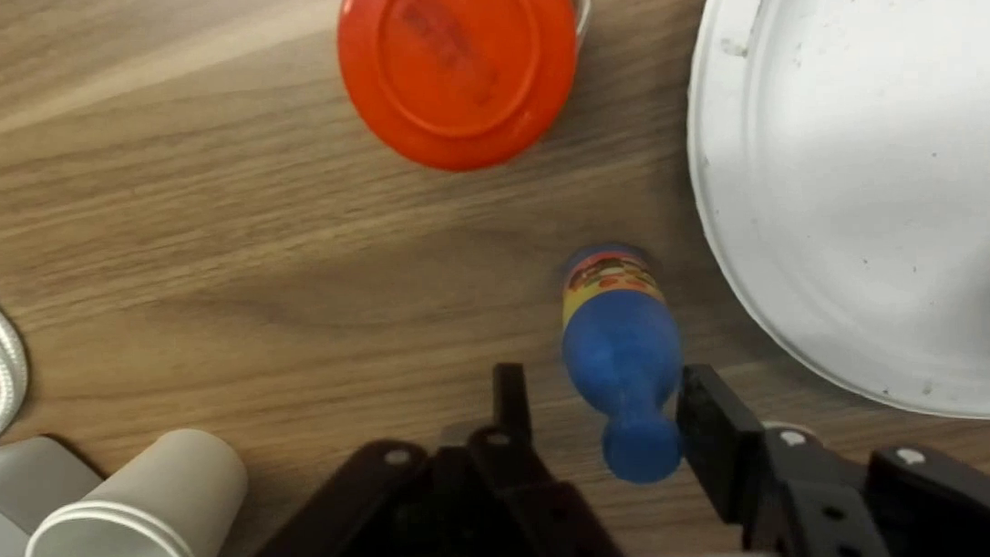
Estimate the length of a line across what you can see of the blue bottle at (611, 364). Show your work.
Real size ≈ 3.0 cm
Edges: (565, 364), (683, 364)
Apparent size = 683 − 565 = 118 px
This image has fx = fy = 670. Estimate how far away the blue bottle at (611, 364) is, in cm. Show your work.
Distance from the camera = focal length × real size / apparent size = 670 × 3.0 / 118 = 17.0 cm
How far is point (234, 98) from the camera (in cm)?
23.1
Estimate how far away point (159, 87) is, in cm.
23.2
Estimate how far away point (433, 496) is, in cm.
11.7
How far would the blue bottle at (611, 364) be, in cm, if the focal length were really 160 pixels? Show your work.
Distance from the camera = focal length × real size / apparent size = 160 × 3.0 / 118 = 4.1 cm
